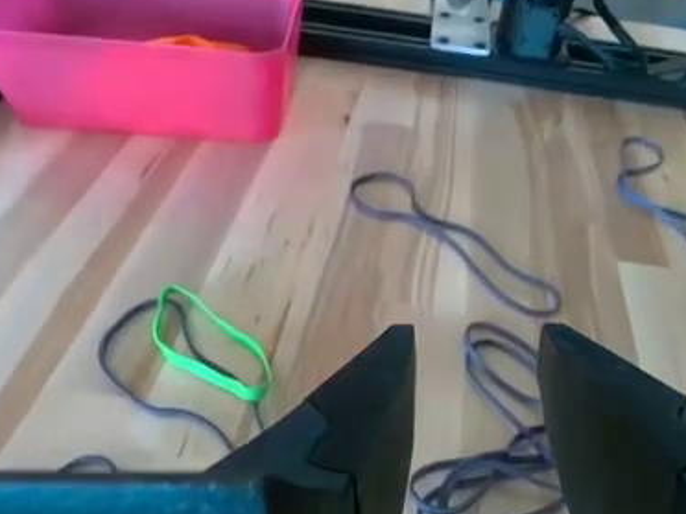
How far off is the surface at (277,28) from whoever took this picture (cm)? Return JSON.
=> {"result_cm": 46.2}
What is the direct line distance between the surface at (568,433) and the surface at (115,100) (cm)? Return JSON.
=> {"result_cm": 37.3}
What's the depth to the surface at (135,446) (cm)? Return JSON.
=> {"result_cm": 25.1}
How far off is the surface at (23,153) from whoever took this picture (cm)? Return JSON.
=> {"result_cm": 39.1}
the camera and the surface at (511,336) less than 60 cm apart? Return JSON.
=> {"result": true}
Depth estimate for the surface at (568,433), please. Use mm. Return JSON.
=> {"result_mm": 86}
